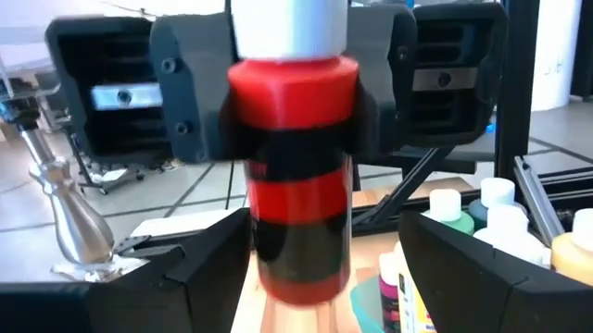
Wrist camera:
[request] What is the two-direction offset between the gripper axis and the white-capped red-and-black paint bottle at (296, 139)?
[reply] left by 0.011 m, then up by 0.038 m
